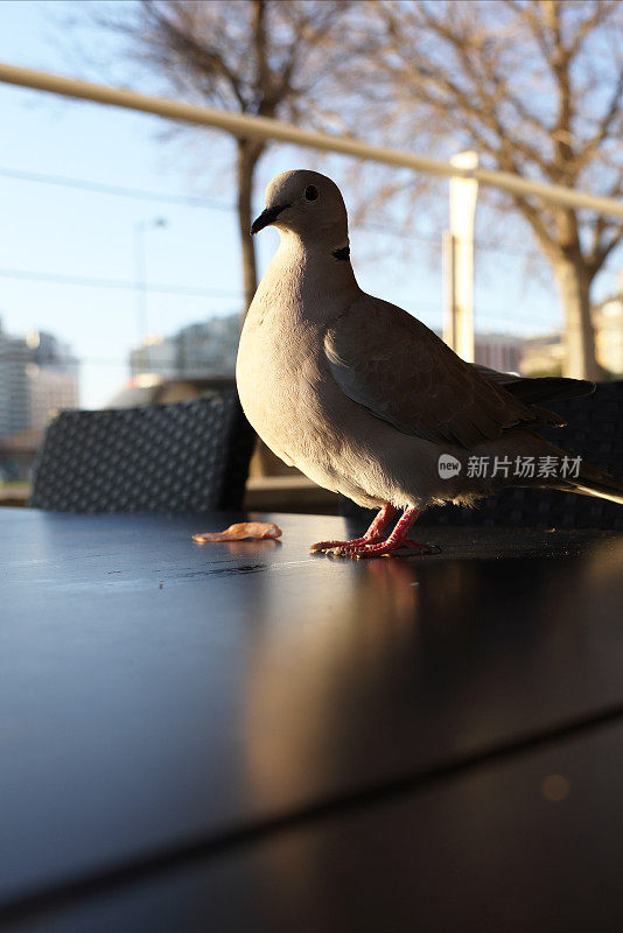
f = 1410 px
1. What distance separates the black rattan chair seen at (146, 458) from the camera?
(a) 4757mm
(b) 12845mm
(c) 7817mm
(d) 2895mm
(d) 2895mm
